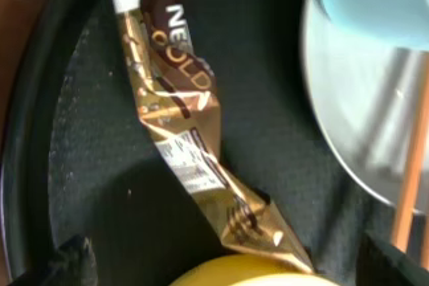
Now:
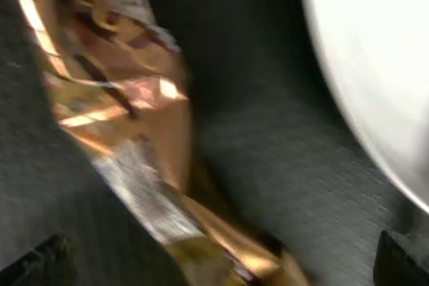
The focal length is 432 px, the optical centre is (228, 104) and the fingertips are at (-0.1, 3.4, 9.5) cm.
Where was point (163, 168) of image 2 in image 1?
[206, 147]
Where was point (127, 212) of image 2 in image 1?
[172, 174]
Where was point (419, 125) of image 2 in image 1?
[357, 129]
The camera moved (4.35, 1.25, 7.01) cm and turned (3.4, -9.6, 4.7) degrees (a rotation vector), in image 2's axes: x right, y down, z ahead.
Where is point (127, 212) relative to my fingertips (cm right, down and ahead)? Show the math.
In image 1: (172, 174)
Lens distortion: small
With the camera's turn undone = (172, 174) rotated by (-3.4, 9.6, -4.7) degrees = (251, 201)
Parallax in x = 251 - 127 = 124 px
Pixels from centre = 251 - 228 = 23 px
Depth = (focal length · move right - pixels from centre · move ahead) / parallax = (432 · 4.35 - 23 · 7.01) / 124 = (1879.2 - 161.23) / 124 = 1717.97 / 124 = 13.9 cm
Right of the camera = (x - centre x) · depth / focal length = (127 - 228) · 13.9 / 432 = -3.2 cm
Down from the camera = (y - centre y) · depth / focal length = (212 - 104) · 13.9 / 432 = 3.5 cm
From the fingertips = (right, down, depth) - fingertips = (-3.2, 3.5, 13.9) - (-0.1, 3.4, 9.5) = (-3.1, 0.1, 4.4) cm
Between the fingers? no
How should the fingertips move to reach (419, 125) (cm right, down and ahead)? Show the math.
In image 1: (357, 129)
Lens distortion: small
With the camera's turn undone = (357, 129) rotated by (-3.4, 9.6, -4.7) degrees = (444, 143)
Parallax in x = 444 - 419 = 25 px
Pixels from centre = 444 - 228 = 216 px
Depth = (focal length · move right - pixels from centre · move ahead) / parallax = (432 · 4.35 - 216 · 7.01) / 25 = (1879.2 - 1514.16) / 25 = 365.04 / 25 = 14.6 cm
Right of the camera = (x - centre x) · depth / focal length = (419 - 228) · 14.6 / 432 = 6.5 cm
Down from the camera = (y - centre y) · depth / focal length = (125 - 104) · 14.6 / 432 = 0.7 cm
From the fingertips = (right, down, depth) - fingertips = (6.5, 0.7, 14.6) - (-0.1, 3.4, 9.5) = (6.6, -2.7, 5.1) cm
Between the fingers? no
